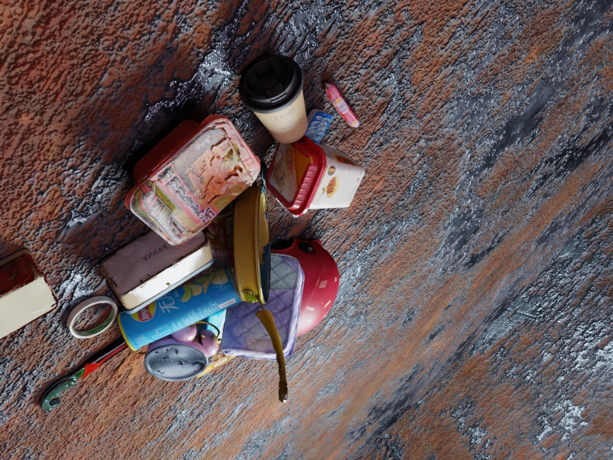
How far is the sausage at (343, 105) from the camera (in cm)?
100.1
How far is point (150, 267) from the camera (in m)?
0.896
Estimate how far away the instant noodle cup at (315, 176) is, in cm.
96.0
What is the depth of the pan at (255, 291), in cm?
93.2
